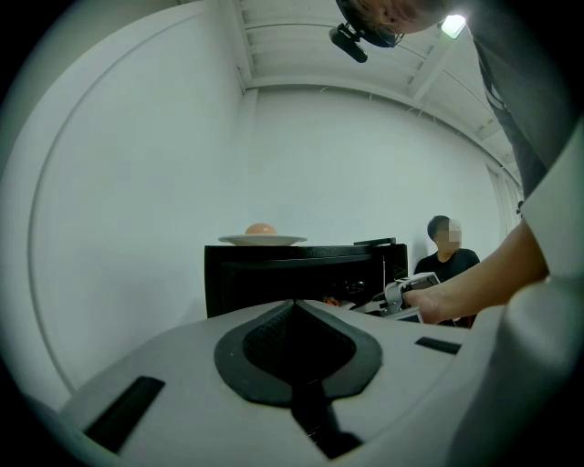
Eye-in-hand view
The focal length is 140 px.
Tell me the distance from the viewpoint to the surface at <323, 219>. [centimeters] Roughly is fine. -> Approximately 100 centimeters
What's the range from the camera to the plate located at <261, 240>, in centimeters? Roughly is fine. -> Approximately 18 centimeters
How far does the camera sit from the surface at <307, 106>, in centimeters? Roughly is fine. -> Approximately 108 centimeters
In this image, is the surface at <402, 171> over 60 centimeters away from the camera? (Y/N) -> Y
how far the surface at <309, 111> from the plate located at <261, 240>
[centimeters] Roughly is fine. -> Approximately 149 centimeters
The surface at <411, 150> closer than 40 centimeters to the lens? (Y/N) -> N
